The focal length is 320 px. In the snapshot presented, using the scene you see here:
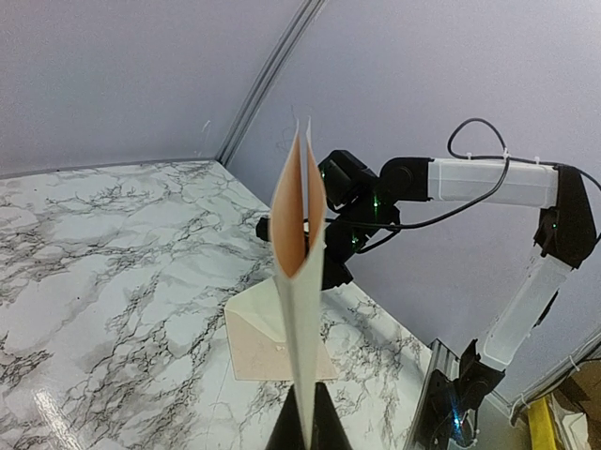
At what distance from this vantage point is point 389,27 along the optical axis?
0.593 metres

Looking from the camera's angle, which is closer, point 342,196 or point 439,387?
point 342,196

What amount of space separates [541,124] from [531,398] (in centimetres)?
62.3

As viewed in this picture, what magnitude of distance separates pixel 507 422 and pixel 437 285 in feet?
1.259

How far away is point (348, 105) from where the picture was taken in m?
0.677

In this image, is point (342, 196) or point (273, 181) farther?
point (273, 181)

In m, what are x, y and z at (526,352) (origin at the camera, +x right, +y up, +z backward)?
(0.511, -0.280, -0.579)

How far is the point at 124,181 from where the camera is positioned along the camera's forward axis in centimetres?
52.1

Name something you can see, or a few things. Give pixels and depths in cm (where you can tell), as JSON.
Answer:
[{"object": "letter", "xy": [302, 281]}, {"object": "envelope", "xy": [268, 342], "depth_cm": 42.3}]

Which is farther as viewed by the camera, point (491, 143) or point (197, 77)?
point (197, 77)

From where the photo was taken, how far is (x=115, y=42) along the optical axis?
1.284ft

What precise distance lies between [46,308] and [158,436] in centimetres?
18.8

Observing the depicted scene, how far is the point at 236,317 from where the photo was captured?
1.409 feet

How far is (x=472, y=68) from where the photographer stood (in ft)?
1.750

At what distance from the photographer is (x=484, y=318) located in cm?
62.2

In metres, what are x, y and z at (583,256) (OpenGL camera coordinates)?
(0.353, -0.032, -0.297)

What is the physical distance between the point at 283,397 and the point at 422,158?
13.83 inches

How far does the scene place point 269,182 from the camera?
0.809 meters
